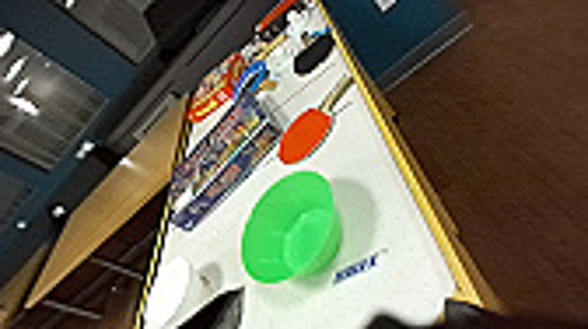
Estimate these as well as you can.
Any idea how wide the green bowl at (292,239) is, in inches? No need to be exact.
7 in
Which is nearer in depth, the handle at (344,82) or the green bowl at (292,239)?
the green bowl
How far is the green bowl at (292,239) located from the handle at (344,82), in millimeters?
377 mm
